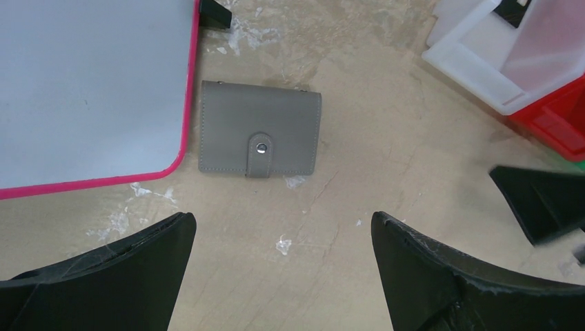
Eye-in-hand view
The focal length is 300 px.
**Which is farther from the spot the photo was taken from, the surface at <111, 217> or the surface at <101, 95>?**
the surface at <111, 217>

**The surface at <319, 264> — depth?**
approximately 32.1 centimeters

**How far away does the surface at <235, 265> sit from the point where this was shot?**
approximately 29.7 centimeters

